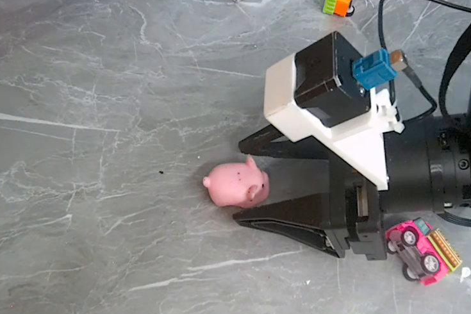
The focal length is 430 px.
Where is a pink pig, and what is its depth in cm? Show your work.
Pixel: (238, 183)
Opposite edges: (209, 193), (268, 176)
Size in pixels = sqrt((268 - 209)^2 + (193 - 176)^2) = 61 px
Real size ≈ 4.4 cm
Depth = focal length * real size / size in pixels = 430 * 4.4 / 61 = 31.0 cm
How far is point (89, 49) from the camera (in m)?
0.36
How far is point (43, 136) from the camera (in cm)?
32.5
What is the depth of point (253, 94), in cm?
37.1
